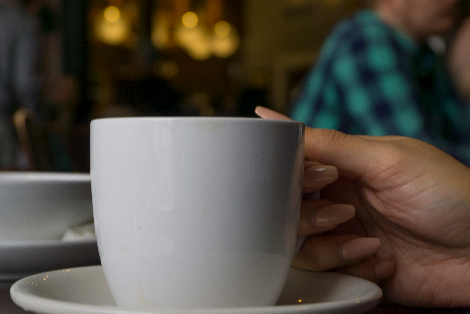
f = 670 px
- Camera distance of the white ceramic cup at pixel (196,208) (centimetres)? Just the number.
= 26.9
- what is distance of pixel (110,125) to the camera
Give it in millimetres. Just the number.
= 277
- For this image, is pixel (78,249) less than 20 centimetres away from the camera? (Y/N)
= N
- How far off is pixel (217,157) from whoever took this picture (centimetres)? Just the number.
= 26.8
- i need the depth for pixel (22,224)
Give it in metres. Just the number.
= 0.346
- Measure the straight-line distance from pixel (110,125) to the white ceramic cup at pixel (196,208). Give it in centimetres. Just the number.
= 5.0
